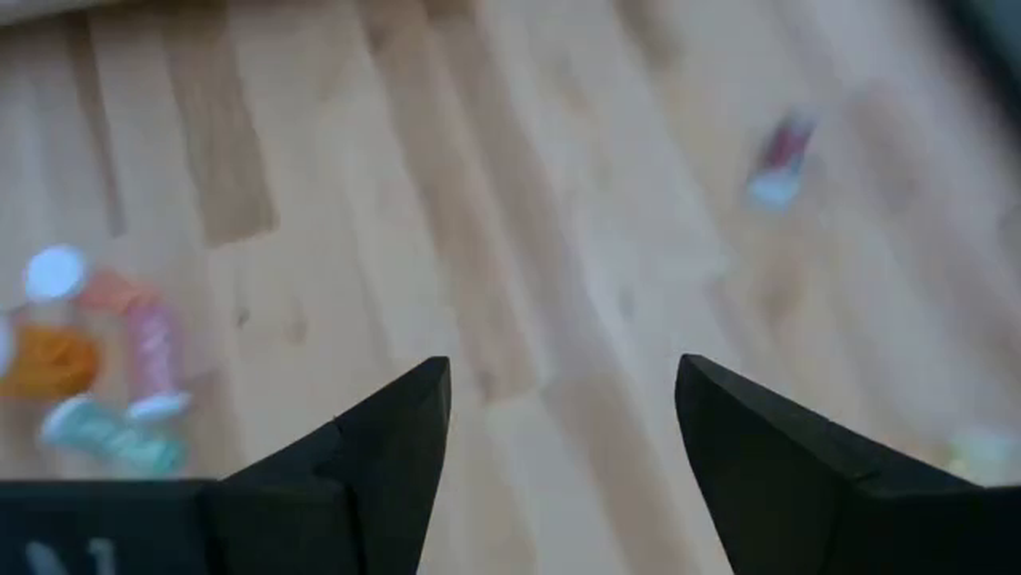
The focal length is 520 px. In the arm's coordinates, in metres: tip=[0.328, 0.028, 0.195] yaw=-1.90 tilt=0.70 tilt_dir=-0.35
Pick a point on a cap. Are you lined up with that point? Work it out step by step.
Cap: pixel (58, 265)
Where the gripper would land if lowered vertically: (526, 436)
Error right in the image ≈ -0.231 m
Error up in the image ≈ 0.074 m
Image right, in the arm's axes = (cos(yaw), sin(yaw)) = (cos(-1.90), sin(-1.90)) = (-0.323, -0.946)
Image up, in the arm's axes = (-sin(yaw), cos(yaw)) = (0.946, -0.323)
Move = error right * image right + error up * image up = -0.231 * (-0.323, -0.946) + 0.074 * (0.946, -0.323) = (0.145, 0.195) m
New position = tip + move = (0.328, 0.028) + (0.145, 0.195) = (0.473, 0.223) m
Length of the move = sqrt(0.145^2 + 0.195^2) = 0.243 m
Lined up (within 0.02 m)? 0.243 >= 0.02, so no
